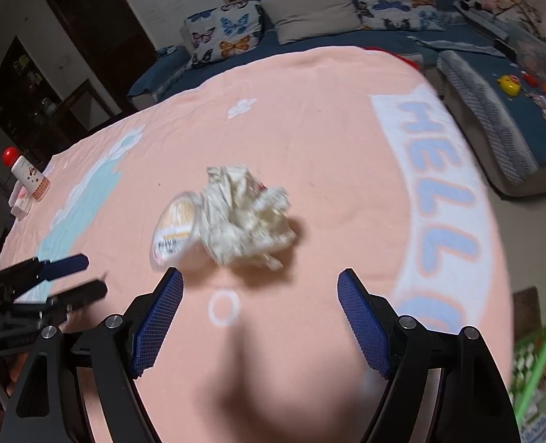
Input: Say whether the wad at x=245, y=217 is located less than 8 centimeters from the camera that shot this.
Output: No.
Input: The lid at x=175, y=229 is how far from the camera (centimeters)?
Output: Depth: 18.0 centimeters.
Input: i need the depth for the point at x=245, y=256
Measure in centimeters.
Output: The point at x=245, y=256 sits about 14.3 centimeters away.
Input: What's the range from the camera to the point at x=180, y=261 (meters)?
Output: Estimated at 0.168 meters.
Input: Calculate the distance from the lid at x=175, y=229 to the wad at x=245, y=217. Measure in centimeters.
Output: 6.3 centimeters
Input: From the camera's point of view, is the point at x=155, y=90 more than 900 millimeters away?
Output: Yes.
